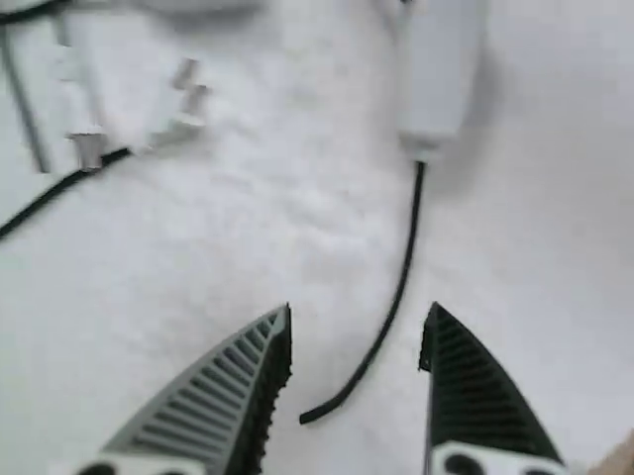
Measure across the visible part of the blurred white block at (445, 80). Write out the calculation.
True span ≈ 2.3 cm
Endpoints: (399, 80), (475, 80)
Apparent span = 475 - 399 = 76 px
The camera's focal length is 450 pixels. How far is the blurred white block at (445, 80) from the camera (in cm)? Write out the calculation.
Depth = focal length · true span / apparent span = 450 · 2.3 / 76 = 13.6 cm
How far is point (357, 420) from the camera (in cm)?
18.5
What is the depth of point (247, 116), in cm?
16.8
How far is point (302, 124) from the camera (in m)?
0.162
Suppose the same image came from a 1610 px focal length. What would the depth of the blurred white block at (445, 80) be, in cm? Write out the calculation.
Depth = focal length · true span / apparent span = 1610 · 2.3 / 76 = 48.7 cm
